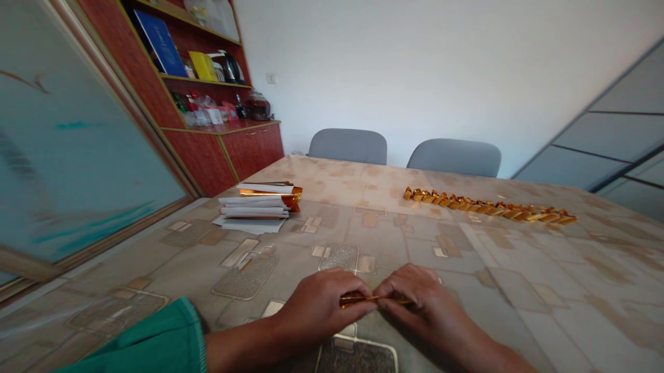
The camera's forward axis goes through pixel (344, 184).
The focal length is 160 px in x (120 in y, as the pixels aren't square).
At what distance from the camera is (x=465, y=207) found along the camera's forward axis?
0.469 metres

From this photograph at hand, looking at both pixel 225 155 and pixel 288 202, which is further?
pixel 225 155

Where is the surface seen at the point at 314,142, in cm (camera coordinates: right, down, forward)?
(-15.1, -28.4, 82.5)

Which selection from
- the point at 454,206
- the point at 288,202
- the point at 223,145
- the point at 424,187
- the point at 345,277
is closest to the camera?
the point at 345,277

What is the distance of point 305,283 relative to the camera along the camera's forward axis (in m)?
0.213

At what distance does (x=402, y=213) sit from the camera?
0.444 m

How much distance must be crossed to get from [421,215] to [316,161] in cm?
52.6

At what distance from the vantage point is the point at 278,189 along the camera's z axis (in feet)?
1.288

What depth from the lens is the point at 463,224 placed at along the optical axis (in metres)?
0.421

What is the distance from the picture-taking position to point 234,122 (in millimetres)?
1484

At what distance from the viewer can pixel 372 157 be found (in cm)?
84.7

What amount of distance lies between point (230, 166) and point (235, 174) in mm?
96

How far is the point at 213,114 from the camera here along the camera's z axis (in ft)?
3.861

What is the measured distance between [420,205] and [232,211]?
0.484m

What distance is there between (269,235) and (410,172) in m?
0.619

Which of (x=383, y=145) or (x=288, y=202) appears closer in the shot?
(x=288, y=202)

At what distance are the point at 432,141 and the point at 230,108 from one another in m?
1.678

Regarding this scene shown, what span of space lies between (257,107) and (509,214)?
6.162 ft

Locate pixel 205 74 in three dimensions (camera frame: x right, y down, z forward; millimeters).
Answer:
(-927, -970, 1084)

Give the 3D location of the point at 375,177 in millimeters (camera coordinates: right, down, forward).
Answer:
(121, -36, 636)

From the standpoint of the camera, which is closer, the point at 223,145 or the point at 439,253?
the point at 439,253

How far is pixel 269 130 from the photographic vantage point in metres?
1.532

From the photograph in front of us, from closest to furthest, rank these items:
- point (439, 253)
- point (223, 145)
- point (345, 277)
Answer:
1. point (345, 277)
2. point (439, 253)
3. point (223, 145)
